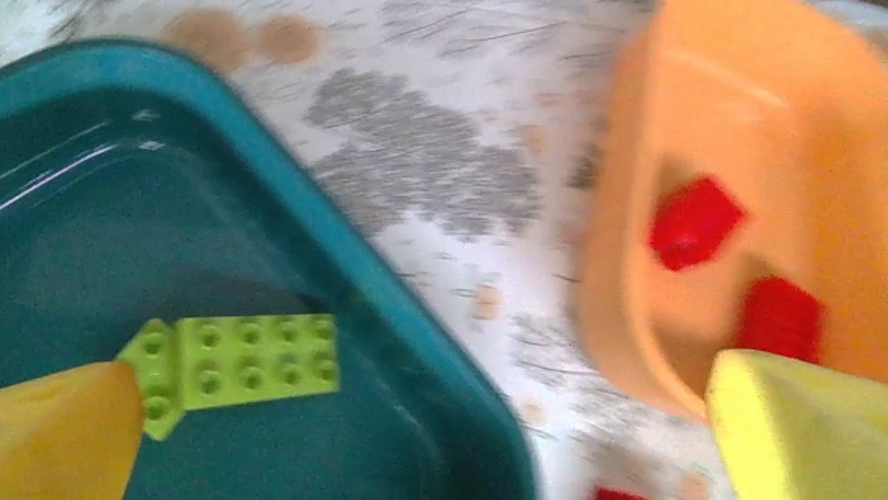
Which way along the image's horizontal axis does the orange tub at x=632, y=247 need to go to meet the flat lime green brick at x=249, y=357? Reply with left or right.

left

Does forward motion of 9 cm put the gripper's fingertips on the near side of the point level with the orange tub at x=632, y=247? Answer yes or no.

yes

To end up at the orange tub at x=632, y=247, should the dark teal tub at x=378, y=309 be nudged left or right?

right

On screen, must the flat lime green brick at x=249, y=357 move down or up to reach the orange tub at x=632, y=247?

up

